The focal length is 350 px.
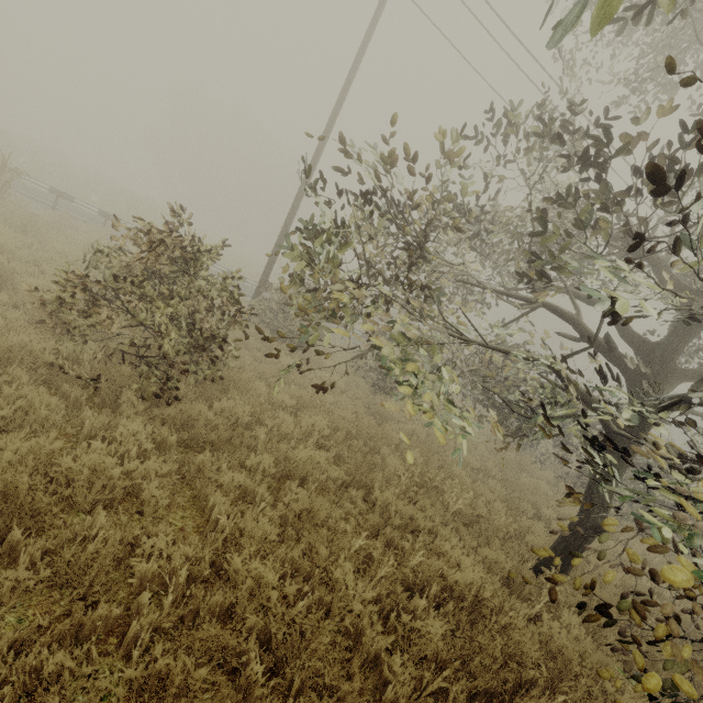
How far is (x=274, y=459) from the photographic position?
5488 mm

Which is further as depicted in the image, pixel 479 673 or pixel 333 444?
pixel 333 444

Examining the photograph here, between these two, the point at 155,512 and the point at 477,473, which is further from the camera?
the point at 477,473

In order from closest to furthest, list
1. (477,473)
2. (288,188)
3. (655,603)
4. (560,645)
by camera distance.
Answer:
(655,603), (560,645), (477,473), (288,188)

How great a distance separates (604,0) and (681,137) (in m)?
3.35

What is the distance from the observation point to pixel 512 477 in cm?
1081

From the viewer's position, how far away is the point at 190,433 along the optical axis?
506 centimetres

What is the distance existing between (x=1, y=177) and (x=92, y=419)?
12.9 metres

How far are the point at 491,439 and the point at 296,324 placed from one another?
9.32m

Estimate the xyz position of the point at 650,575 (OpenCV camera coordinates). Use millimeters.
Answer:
(2260, 1688, 2654)

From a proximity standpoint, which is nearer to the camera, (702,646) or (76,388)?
(76,388)

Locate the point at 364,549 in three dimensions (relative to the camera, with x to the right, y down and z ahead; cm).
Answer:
(16, 245, 435)

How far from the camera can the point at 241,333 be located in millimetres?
11000

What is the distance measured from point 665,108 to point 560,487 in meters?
11.7

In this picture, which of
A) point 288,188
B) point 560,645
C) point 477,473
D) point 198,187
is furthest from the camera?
point 288,188

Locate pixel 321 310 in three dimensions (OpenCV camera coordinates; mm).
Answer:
(-421, -574, 4898)

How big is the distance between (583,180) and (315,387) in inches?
167

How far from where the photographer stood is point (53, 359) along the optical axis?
183 inches

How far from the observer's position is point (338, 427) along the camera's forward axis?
7.82m
